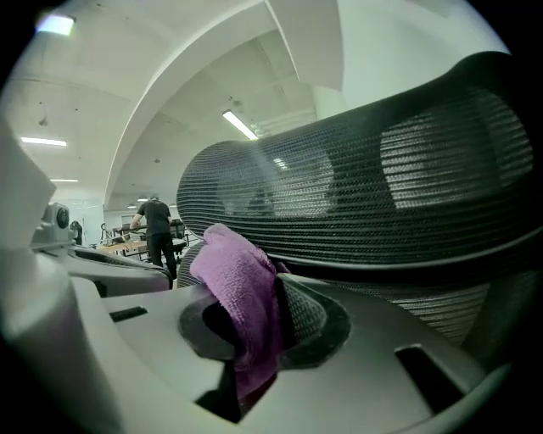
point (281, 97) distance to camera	195.5 centimeters
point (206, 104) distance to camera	192.7 centimeters
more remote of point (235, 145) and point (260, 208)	point (235, 145)
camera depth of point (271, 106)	220.8 centimeters
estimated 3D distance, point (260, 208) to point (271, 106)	307.0 centimeters
